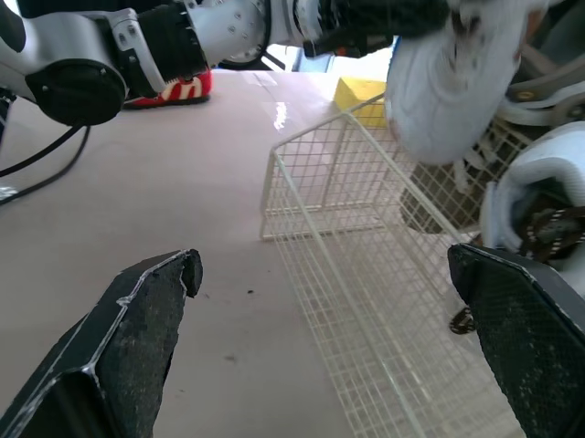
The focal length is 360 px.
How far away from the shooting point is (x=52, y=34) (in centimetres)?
24.4

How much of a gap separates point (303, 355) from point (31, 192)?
0.331 meters

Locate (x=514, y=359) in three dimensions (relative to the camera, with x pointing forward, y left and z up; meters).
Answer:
(0.075, -0.048, -0.029)

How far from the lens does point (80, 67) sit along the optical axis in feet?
0.817

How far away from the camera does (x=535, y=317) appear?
0.223 ft

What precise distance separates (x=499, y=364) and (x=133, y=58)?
0.296 metres

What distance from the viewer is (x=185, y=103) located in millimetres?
584

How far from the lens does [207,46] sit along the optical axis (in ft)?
0.915

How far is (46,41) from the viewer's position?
24.3 cm

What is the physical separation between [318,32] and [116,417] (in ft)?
0.899

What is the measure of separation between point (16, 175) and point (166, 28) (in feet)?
0.862

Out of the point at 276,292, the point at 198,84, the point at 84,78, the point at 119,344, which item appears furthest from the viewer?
the point at 198,84

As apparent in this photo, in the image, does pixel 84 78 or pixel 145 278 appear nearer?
pixel 145 278

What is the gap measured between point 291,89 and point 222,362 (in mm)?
547

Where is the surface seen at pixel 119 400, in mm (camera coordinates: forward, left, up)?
(62, 30, -31)

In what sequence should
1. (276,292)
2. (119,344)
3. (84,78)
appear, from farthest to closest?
(276,292)
(84,78)
(119,344)

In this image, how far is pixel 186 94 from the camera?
1.869ft

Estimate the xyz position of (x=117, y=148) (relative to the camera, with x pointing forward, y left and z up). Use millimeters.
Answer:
(466, 225, 97)

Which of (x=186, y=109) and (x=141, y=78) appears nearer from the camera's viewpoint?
(x=141, y=78)

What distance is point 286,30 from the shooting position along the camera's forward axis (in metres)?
0.283

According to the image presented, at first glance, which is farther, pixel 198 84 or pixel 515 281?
pixel 198 84

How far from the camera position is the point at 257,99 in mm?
641

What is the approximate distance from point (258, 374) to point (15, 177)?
34.4 centimetres
